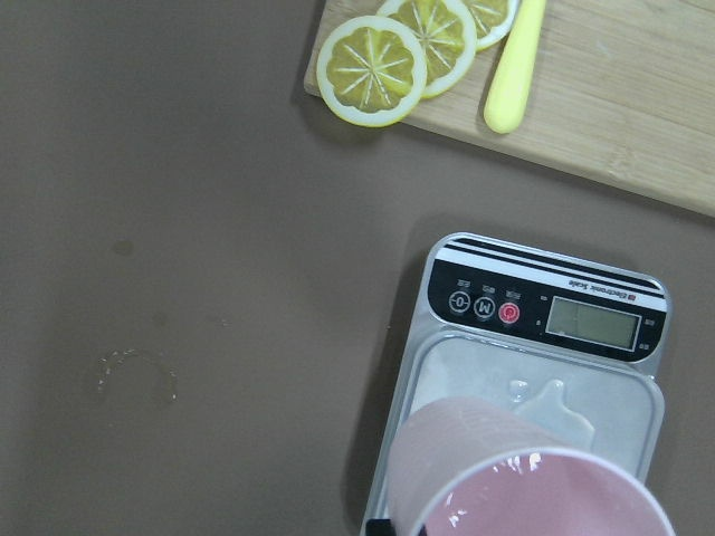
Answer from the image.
sensor-to-point at (56, 132) distance (cm):
28.9
the point at (354, 476) z-depth (cm):
31.2
measured distance the point at (631, 302) to the point at (7, 206) (cm):
35.7
viewer distance to the point at (664, 269) (cm):
32.1
